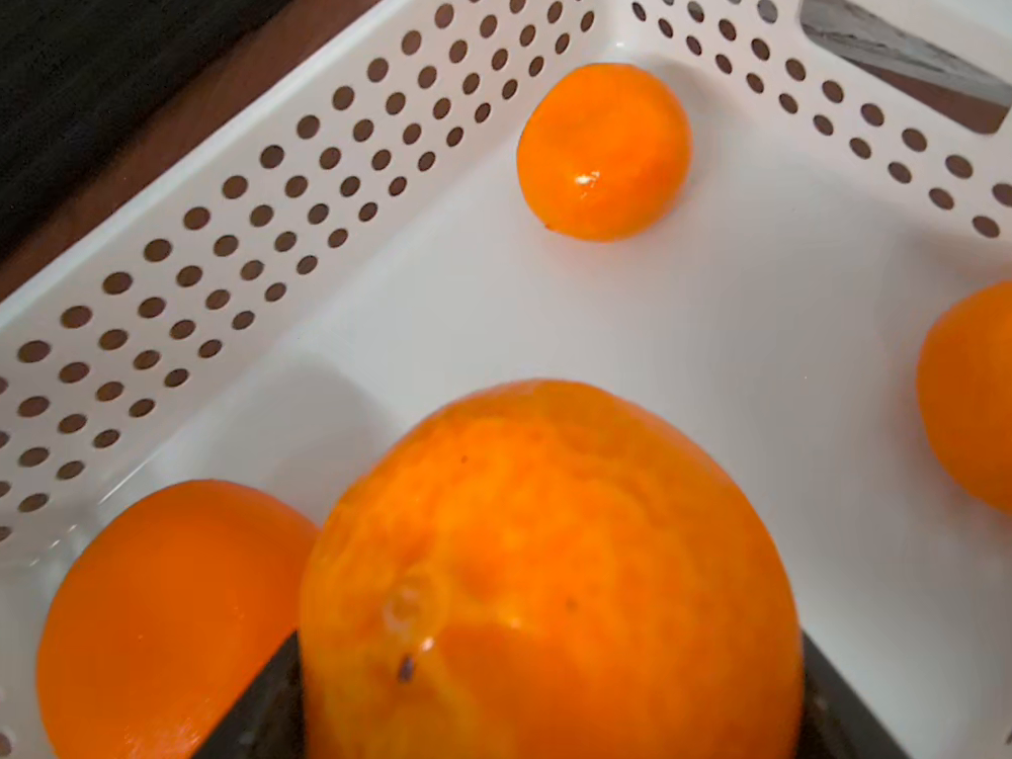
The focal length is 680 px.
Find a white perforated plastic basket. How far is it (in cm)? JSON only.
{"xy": [329, 278], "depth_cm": 25.9}
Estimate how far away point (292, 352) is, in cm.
25.6
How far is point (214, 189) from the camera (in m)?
0.209
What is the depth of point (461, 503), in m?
0.076
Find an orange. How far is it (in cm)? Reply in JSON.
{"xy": [552, 646], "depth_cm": 6.7}
